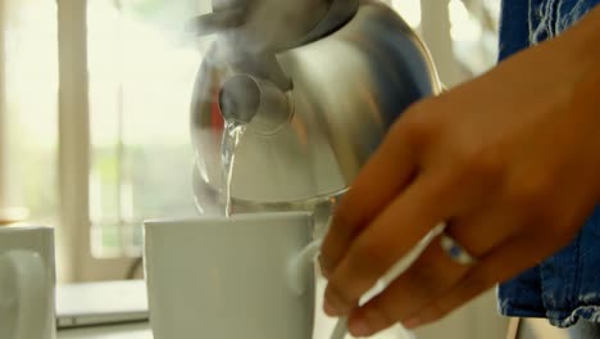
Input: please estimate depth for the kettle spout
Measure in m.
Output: 0.783 metres.
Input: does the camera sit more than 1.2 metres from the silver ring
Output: No.
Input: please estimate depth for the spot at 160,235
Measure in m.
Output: 0.636 metres.
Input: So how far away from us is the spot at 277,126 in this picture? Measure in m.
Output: 0.852 metres.
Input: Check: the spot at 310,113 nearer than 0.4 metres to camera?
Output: No.
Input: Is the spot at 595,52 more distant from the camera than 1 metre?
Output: No.
